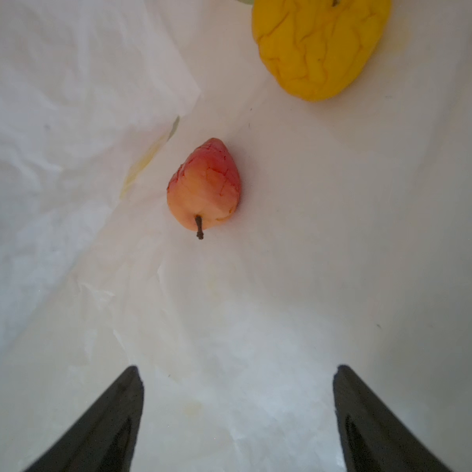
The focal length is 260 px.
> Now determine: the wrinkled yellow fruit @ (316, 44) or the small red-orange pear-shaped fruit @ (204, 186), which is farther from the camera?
small red-orange pear-shaped fruit
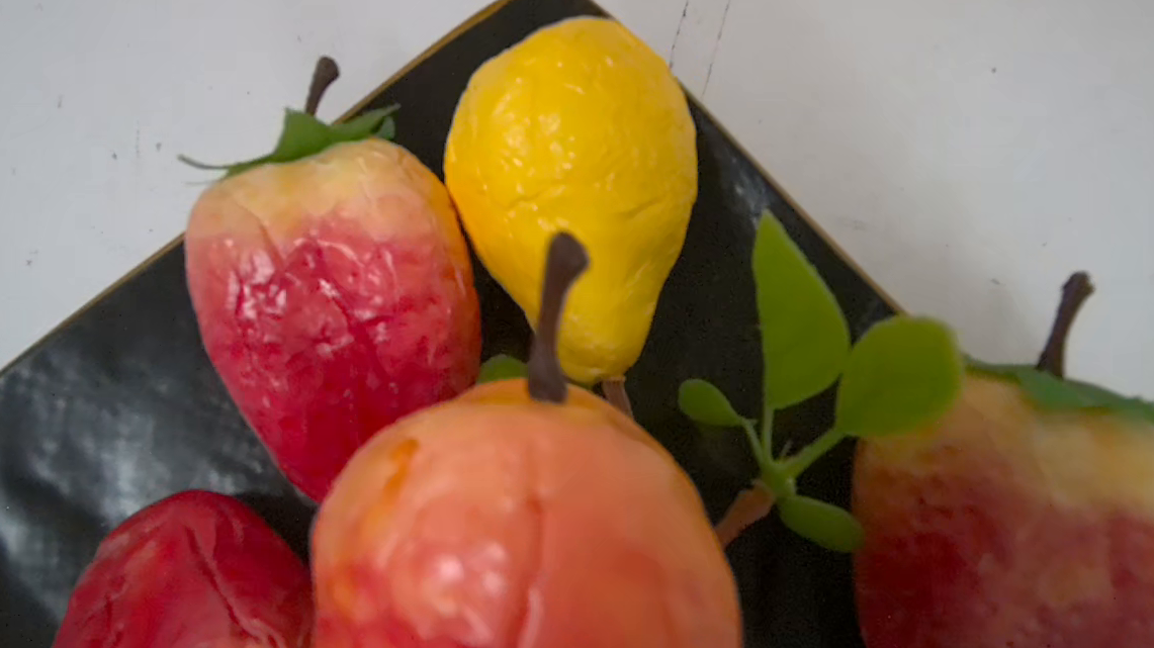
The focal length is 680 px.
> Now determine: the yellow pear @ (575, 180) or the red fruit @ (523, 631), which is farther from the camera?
yellow pear
